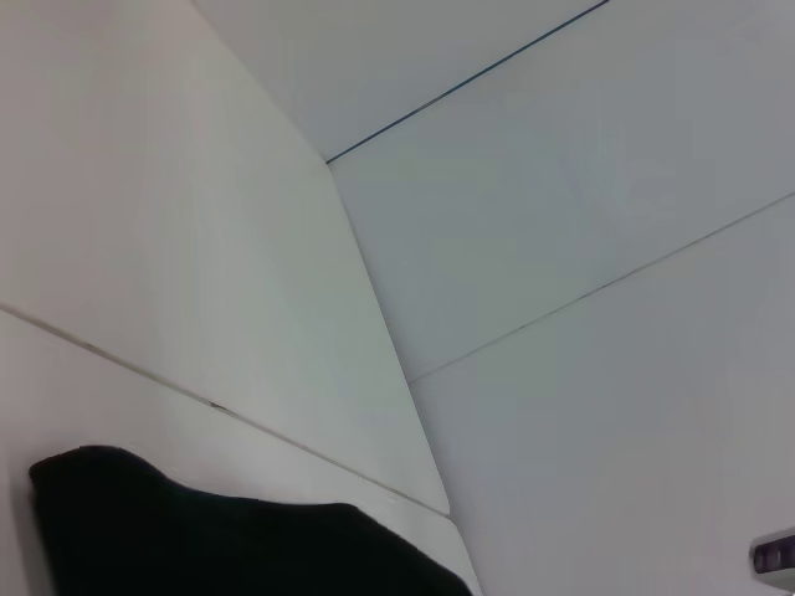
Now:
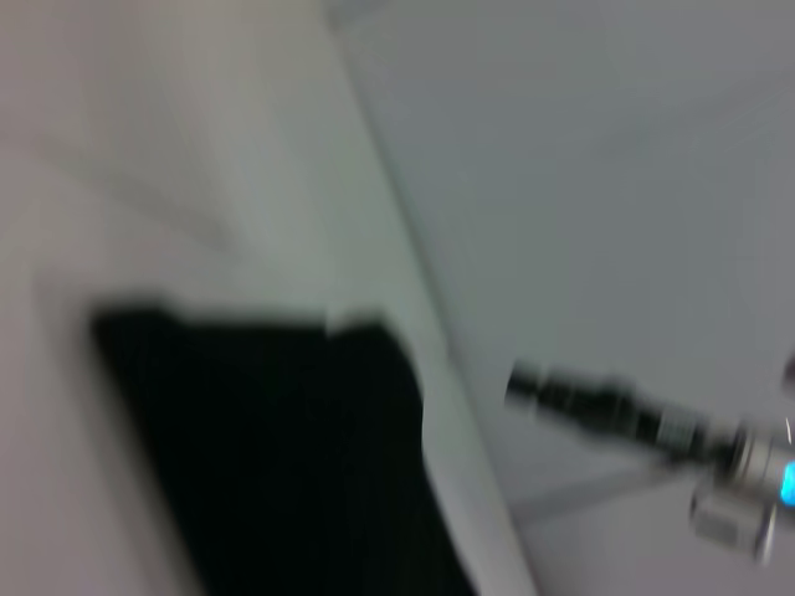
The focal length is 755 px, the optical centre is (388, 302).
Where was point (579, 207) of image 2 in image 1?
[573, 382]
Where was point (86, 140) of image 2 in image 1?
[90, 370]
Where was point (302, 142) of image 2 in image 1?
[299, 335]
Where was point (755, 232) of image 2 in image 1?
[750, 404]
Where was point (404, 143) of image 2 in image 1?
[398, 322]
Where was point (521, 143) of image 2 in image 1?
[511, 320]
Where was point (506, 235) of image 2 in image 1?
[503, 410]
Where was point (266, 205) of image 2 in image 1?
[264, 406]
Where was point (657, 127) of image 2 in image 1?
[641, 303]
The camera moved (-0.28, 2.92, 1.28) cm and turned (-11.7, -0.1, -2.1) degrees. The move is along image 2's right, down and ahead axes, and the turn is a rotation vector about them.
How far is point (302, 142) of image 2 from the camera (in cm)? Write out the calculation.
In image 1: (299, 335)
Lens distortion: small
Without the rotation = (299, 335) rotated by (11.7, 0.1, 2.1) degrees = (301, 176)
Disparity in y = 176 − 142 = 34 px
Pixels from centre = 176 − 302 = -126 px
Depth = (focal length × move down − pixels from centre × move ahead) ÷ disparity = (755 × 2.92 − (-126) × 1.28) ÷ 34 = (2204.6 − (-161.28)) ÷ 34 = 2365.88 ÷ 34 = 69.6 cm
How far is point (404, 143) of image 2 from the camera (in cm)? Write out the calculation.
In image 1: (398, 322)
Lens distortion: small
Without the rotation = (398, 322) rotated by (11.7, 0.1, 2.1) degrees = (402, 167)
Disparity in y = 167 − 143 = 24 px
Pixels from centre = 167 − 302 = -135 px
Depth = (focal length × move down − pixels from centre × move ahead) ÷ disparity = (755 × 2.92 − (-135) × 1.28) ÷ 24 = (2204.6 − (-172.8)) ÷ 24 = 2377.4 ÷ 24 = 99.1 cm
